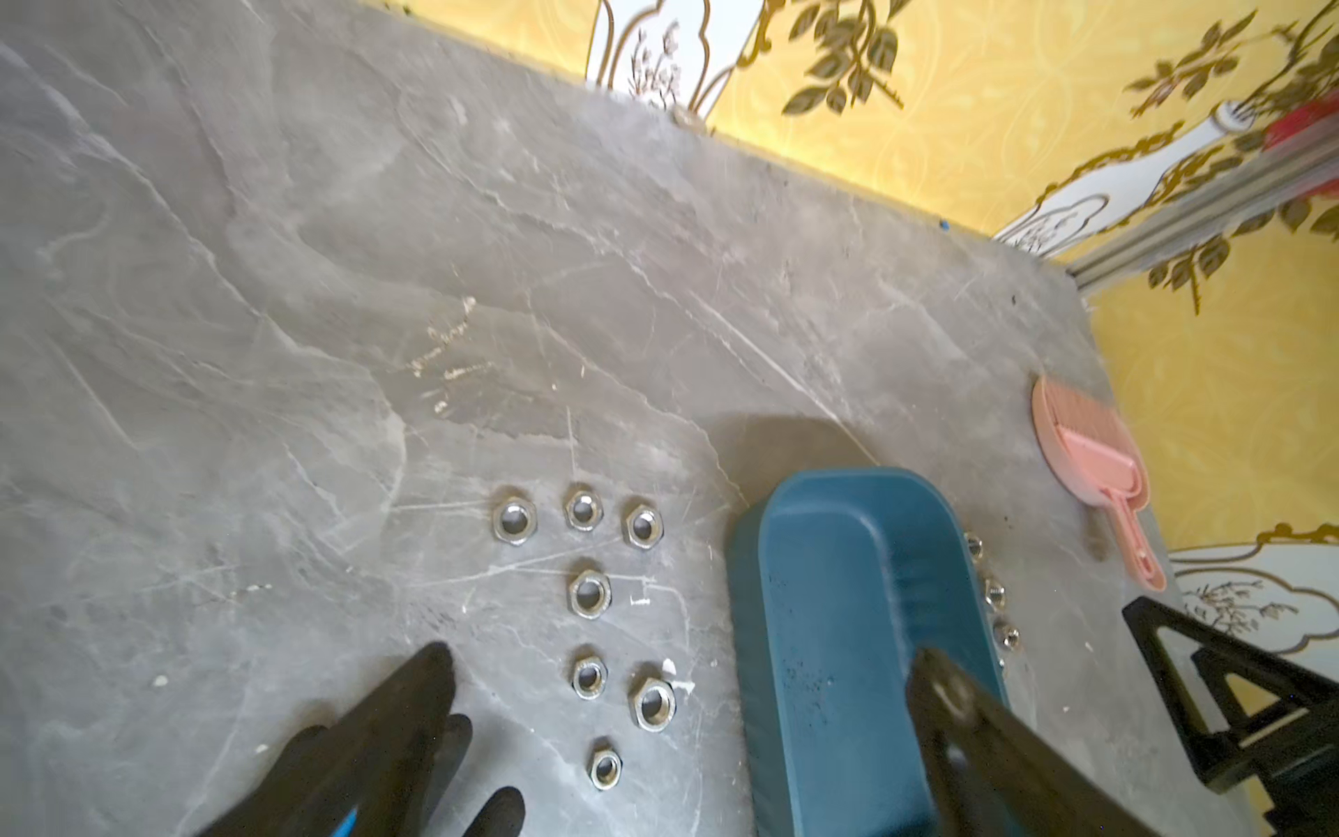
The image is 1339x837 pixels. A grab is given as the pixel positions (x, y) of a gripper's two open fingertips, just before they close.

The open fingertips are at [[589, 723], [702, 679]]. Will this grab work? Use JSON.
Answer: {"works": false, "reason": "blocked"}

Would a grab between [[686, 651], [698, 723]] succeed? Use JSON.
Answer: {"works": false, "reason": "misses"}

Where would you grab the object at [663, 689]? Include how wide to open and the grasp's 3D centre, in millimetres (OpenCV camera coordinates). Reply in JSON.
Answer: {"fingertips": [[630, 751], [666, 658]], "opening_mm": 47, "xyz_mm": [-14, 160, 270]}

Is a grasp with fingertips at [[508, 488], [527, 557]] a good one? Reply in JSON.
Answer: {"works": true}

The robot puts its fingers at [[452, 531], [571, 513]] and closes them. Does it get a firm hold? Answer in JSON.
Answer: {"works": false, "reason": "blocked"}

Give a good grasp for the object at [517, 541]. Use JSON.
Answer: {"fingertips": [[477, 501], [551, 545]]}

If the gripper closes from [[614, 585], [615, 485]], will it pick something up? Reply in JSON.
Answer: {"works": false, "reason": "slips"}

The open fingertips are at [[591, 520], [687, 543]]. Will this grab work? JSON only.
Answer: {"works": false, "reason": "blocked"}

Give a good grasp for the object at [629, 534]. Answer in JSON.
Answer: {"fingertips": [[629, 492], [653, 568]]}

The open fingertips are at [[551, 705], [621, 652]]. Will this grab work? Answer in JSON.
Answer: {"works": true}

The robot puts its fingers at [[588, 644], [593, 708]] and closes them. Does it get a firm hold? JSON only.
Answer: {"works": true}

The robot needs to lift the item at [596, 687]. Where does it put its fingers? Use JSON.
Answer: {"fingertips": [[566, 717], [607, 638]]}

